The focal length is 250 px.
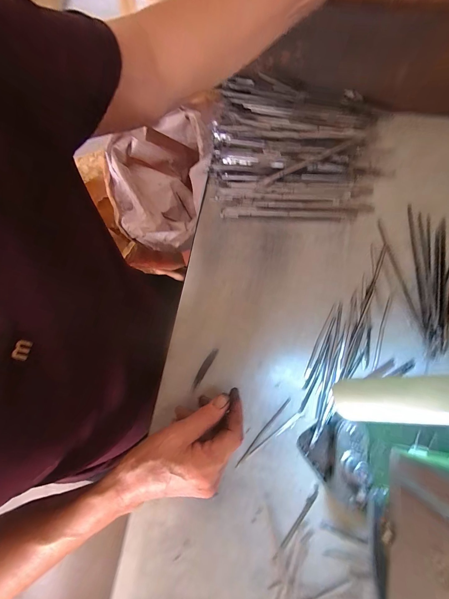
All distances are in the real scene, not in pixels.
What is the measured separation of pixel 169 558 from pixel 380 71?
0.707m

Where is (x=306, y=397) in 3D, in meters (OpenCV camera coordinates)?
(0.099, 0.116, 0.304)

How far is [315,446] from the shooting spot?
293mm

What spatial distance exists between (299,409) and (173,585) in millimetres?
222

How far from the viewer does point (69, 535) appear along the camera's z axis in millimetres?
221

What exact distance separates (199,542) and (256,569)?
0.209ft

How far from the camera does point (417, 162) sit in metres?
0.380

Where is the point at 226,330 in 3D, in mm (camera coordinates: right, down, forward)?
(2, 39, 322)

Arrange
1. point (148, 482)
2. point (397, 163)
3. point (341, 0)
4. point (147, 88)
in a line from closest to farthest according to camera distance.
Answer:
1. point (148, 482)
2. point (147, 88)
3. point (341, 0)
4. point (397, 163)

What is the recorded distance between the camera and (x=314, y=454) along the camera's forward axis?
0.955 ft

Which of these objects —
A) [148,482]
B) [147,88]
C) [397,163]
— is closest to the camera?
[148,482]

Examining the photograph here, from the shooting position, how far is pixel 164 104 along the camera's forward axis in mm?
276

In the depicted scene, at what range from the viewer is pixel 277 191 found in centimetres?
36.2

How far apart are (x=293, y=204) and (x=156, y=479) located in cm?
36.3

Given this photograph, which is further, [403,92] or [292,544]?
[403,92]

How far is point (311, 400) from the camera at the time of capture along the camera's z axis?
0.303 metres

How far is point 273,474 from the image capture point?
11.29 inches

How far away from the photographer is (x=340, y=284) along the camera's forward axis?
0.332 m

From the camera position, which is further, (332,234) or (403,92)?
(403,92)

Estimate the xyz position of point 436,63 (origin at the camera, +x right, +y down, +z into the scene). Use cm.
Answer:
(31.0, -34.8, 36.1)

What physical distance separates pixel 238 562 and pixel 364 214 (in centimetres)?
44.8

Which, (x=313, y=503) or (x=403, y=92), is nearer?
(x=313, y=503)

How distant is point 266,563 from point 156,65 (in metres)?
0.544
